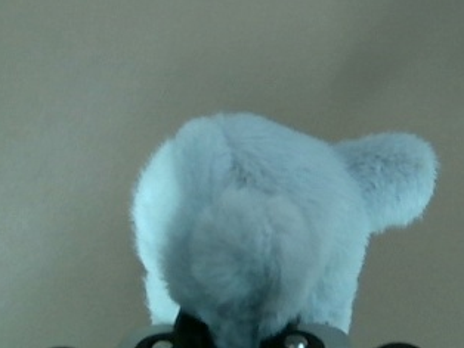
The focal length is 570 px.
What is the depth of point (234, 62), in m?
0.33
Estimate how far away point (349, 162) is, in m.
0.18
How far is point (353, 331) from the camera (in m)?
0.37
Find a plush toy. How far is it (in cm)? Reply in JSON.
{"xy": [254, 213], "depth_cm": 13.9}
